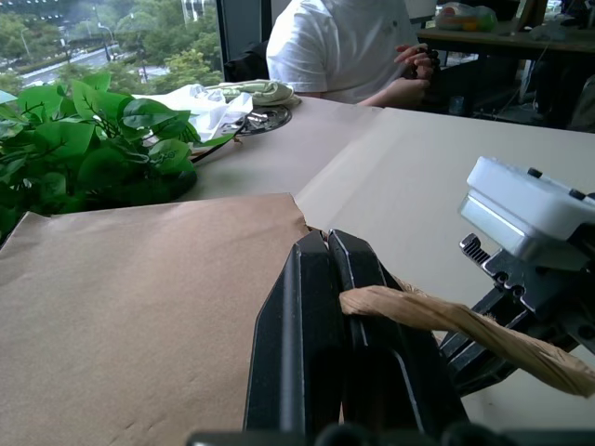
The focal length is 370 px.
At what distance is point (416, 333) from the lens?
60mm

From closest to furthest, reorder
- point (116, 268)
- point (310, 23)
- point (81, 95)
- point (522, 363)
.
point (522, 363)
point (116, 268)
point (81, 95)
point (310, 23)

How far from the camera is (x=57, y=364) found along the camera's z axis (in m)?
0.14

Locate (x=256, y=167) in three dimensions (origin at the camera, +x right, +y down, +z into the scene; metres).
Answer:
(-0.058, -0.083, 0.511)

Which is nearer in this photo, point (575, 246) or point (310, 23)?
point (575, 246)

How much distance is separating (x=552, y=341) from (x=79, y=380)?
0.592 feet

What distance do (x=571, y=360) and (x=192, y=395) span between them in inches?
4.48

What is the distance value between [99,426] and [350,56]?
929 mm

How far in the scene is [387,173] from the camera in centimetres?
47.5

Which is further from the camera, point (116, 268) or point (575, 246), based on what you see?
point (116, 268)

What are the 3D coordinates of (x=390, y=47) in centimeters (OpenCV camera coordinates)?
(23.7, -46.1, 93.3)

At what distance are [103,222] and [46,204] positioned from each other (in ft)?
0.58

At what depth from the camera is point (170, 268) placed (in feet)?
0.59

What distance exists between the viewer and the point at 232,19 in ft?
2.96

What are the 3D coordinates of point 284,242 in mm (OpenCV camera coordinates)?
(-7, 7, 189)

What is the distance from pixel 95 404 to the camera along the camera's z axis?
0.432 feet

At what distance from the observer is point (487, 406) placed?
21.1cm

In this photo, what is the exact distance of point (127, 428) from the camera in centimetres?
12.3

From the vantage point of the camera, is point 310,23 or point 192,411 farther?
point 310,23

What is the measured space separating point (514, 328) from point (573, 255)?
0.121 ft

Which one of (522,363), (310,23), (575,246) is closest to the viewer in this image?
(522,363)

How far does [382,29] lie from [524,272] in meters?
0.95

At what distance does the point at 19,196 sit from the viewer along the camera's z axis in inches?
13.19
